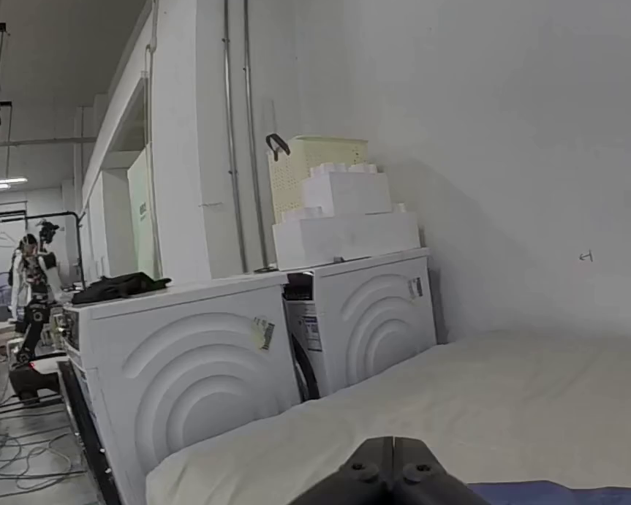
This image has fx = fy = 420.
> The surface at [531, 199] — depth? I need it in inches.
Somewhere near 51 inches.
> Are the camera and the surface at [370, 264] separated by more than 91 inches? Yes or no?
No.
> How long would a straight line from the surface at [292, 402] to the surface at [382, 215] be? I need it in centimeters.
That's roughly 74 centimeters.
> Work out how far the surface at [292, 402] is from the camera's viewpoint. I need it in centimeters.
It's roughly 112 centimeters from the lens.
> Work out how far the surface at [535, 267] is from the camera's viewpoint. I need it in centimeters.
130 centimeters or so.
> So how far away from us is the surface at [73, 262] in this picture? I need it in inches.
About 232 inches from the camera.
